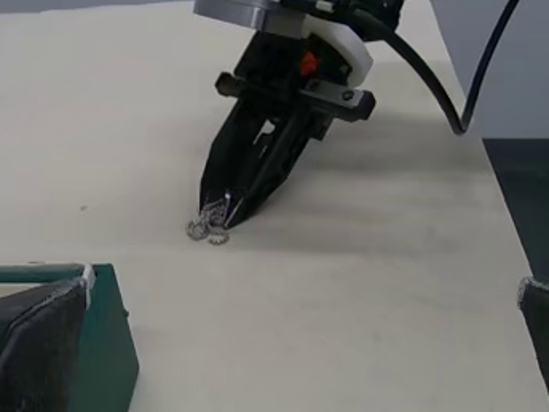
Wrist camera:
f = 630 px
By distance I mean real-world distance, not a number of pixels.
The distance separating point [182, 369] and point [190, 264] is roughly 0.066 m.
Relative to the camera, point [161, 369] sits at a depth of 0.261 m.
In the comparison between point [225, 189] and point [182, 369], the closer to the camera is point [182, 369].
Relative to the camera, point [447, 219] sits at a depth of 0.329 m.
For point [59, 348] versus point [190, 264], the deeper object is point [190, 264].
Seen from the camera, point [203, 400] lies at a depth of 0.248 m.
The distance separating point [161, 369] and point [225, 189] is roughly 0.107 m.
